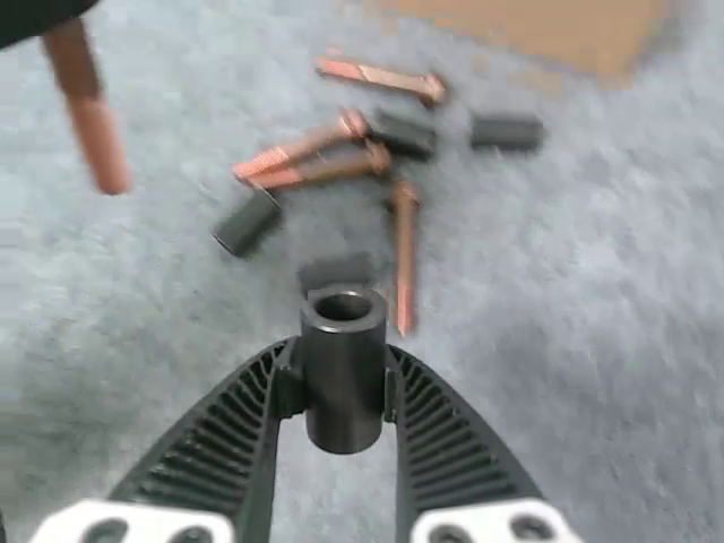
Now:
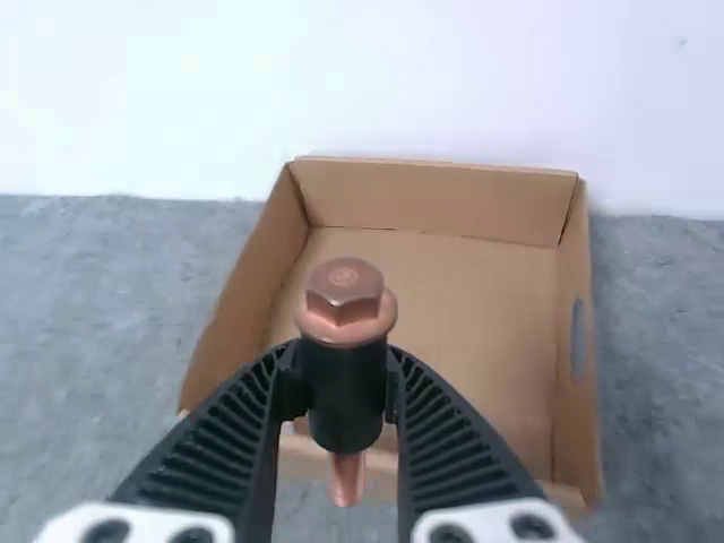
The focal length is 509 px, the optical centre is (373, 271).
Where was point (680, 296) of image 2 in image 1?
out of view
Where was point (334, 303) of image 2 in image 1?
moved
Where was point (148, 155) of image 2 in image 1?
out of view
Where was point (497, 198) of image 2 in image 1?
out of view
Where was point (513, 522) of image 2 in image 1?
on the gripper
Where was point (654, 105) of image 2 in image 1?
out of view
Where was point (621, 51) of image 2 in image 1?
out of view
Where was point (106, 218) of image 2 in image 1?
out of view
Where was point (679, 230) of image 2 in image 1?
out of view
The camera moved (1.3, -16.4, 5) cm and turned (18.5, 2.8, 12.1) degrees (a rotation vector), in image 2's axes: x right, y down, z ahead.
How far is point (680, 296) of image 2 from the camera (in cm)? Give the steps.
Match in image 1: out of view, so can't triangulate
Depth by eye ~ 33.9 cm
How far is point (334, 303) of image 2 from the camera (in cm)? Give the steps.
Match in image 1: it moved, so can't triangulate
Depth by eye ~ 10.4 cm
